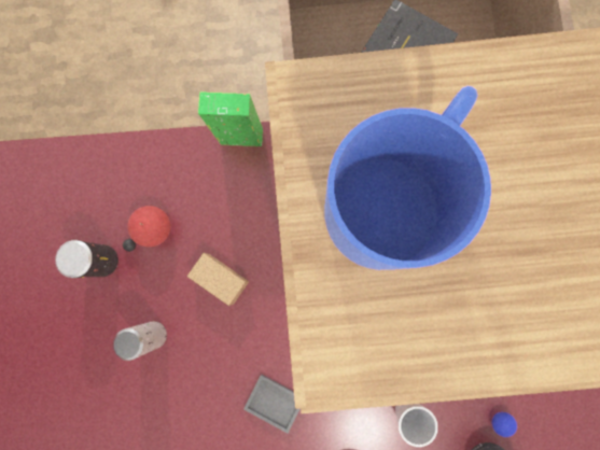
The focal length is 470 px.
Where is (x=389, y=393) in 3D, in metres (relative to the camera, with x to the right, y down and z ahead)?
(0.057, 0.108, 0.299)

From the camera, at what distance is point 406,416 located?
0.893m

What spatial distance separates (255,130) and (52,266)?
0.504 m

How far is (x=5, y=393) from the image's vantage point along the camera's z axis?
3.047 ft

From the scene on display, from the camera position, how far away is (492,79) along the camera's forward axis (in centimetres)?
31.8

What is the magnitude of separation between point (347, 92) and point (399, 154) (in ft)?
0.202

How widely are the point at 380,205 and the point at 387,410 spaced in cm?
70.7

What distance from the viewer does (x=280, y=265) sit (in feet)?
3.072

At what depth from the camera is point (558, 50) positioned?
1.046 ft

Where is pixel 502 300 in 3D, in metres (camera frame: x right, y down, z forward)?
(0.131, 0.049, 0.302)

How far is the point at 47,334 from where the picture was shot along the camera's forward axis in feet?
3.078

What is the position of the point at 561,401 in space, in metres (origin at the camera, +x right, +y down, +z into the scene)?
(0.498, 0.335, 0.889)

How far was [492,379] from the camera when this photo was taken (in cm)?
29.7

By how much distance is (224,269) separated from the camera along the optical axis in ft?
2.911

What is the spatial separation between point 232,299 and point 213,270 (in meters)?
0.065

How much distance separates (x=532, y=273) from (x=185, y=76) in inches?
75.26

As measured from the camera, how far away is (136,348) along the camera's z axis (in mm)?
796

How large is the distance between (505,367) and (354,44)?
34.3cm
